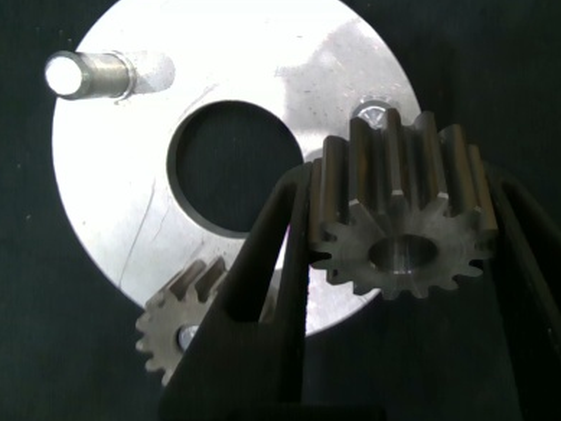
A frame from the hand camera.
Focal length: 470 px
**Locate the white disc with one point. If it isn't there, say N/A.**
244,48

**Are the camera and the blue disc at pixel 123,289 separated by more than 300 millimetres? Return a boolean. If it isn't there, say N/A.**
N/A

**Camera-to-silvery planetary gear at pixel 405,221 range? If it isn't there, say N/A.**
91 millimetres

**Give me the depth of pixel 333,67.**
158 millimetres

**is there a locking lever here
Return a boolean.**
False

